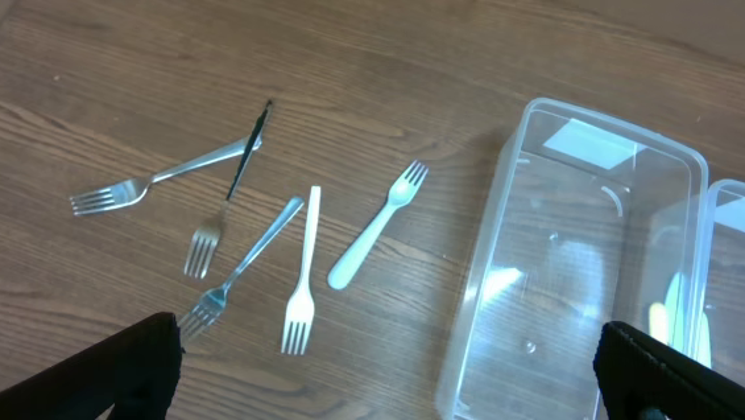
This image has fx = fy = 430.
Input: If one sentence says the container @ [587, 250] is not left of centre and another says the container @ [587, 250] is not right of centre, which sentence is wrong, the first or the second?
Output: the second
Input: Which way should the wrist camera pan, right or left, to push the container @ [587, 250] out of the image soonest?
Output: left
